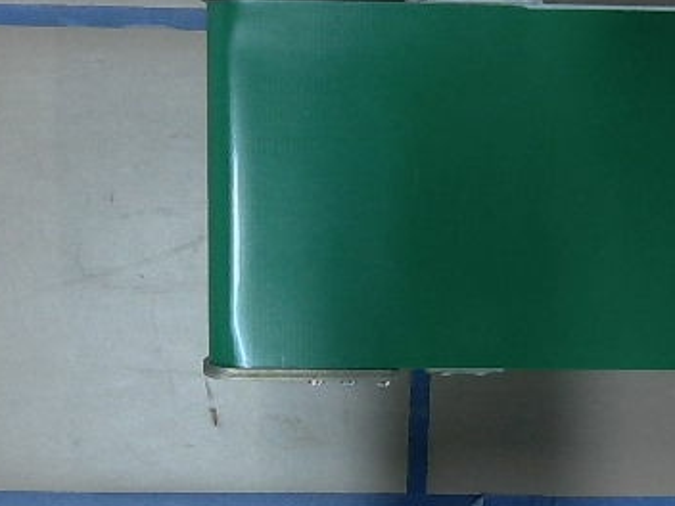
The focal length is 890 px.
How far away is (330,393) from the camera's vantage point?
1.470 ft

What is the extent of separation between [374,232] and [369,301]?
29 millimetres

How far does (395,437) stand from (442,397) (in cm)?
3.1

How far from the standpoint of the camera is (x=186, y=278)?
0.441 metres

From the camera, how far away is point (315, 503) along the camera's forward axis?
45.5cm

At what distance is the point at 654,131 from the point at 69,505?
1.096 ft

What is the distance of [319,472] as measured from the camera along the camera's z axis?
45.4 cm

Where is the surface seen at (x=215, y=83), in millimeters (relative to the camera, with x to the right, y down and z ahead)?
(-49, -68, 359)

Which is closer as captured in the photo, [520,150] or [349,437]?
[520,150]

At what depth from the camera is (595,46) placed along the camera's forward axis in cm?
35.3

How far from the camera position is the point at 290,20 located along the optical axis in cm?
35.2

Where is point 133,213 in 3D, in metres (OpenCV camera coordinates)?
(-0.099, -0.019, 0.437)

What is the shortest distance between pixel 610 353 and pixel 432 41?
0.149 metres

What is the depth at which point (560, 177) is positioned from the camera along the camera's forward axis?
1.181ft

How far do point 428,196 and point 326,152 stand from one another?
45 millimetres

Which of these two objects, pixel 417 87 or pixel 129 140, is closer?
pixel 417 87

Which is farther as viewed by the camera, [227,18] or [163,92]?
[163,92]

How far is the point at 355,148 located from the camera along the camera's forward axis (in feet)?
1.179

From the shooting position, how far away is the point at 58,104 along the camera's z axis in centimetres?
43.0

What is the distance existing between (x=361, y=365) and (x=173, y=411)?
12.7 cm

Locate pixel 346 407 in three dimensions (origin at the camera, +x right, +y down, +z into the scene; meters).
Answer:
(0.004, 0.078, 0.449)
